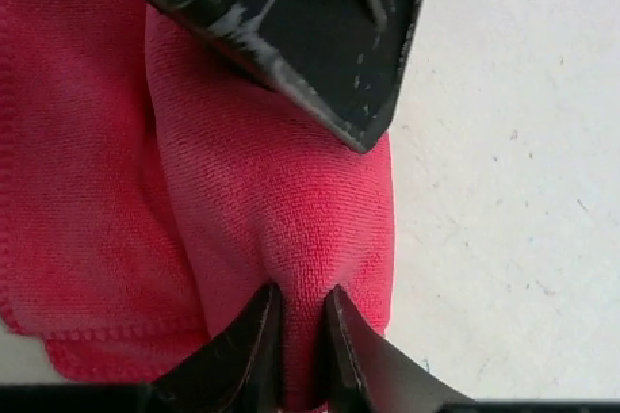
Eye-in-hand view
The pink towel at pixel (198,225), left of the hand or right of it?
left
